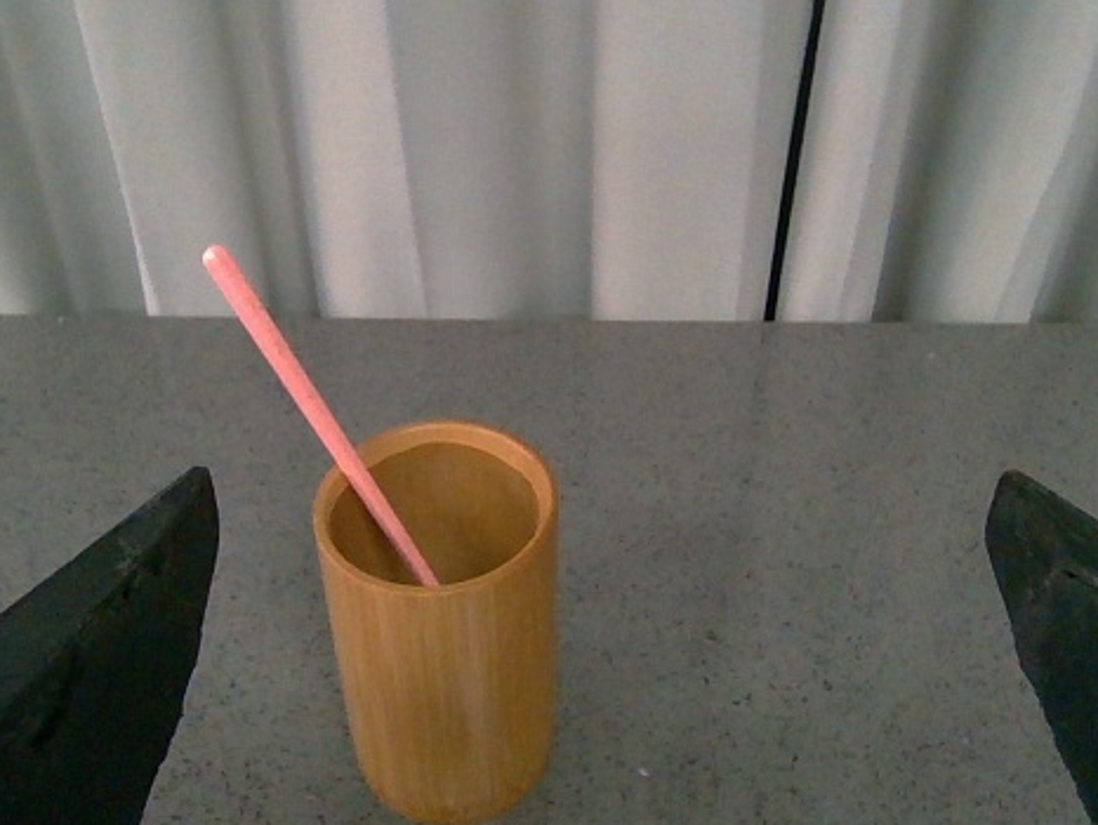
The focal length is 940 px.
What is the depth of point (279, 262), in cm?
66.9
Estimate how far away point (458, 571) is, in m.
0.365
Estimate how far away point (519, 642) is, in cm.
30.3
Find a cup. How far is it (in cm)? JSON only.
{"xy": [446, 668], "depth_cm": 29.2}
